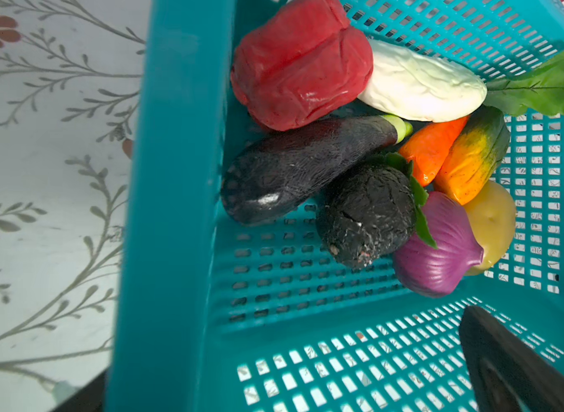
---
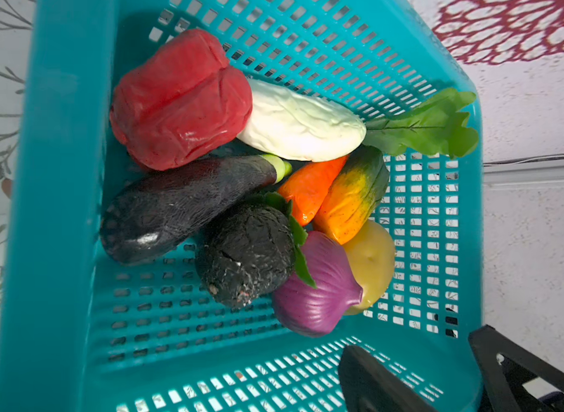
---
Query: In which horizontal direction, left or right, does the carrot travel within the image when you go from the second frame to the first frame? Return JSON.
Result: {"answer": "right"}
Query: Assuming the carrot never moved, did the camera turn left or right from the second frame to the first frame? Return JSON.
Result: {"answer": "left"}
